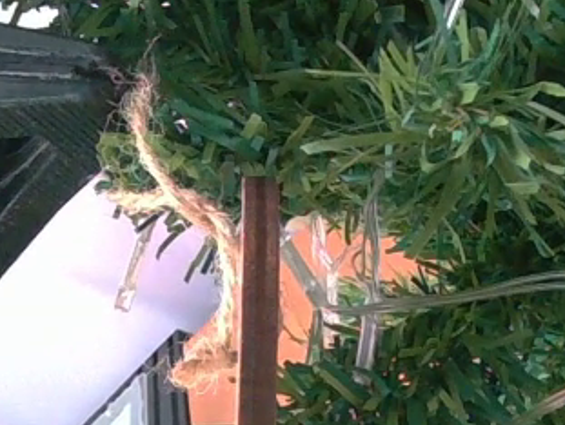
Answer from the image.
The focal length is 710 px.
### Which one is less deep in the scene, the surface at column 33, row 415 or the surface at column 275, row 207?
surface at column 275, row 207

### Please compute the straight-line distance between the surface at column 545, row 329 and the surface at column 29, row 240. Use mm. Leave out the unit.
113

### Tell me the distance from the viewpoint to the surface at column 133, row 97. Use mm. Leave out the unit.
127

